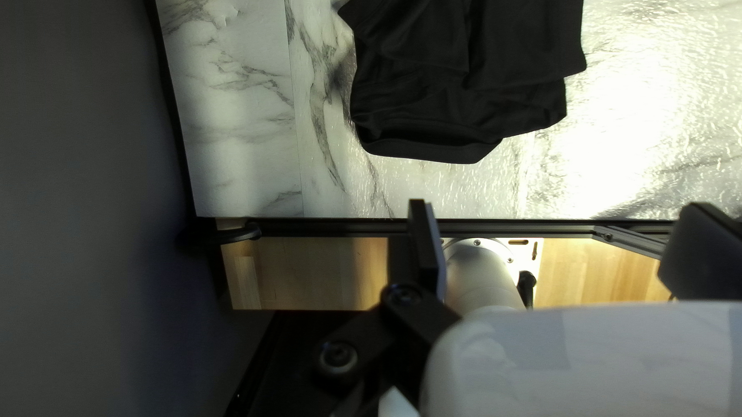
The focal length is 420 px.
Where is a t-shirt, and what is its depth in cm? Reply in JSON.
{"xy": [467, 61], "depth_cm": 48.0}
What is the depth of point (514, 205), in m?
0.573
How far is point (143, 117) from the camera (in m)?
0.513
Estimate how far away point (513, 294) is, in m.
0.473
